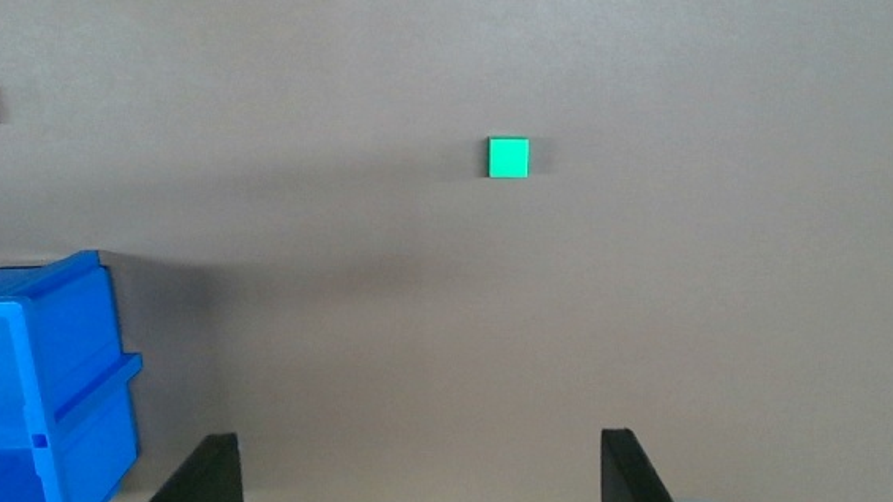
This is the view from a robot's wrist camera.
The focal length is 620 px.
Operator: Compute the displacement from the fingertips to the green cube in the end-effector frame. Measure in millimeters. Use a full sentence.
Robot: The green cube is 55 mm right, 68 mm up and 406 mm forward.
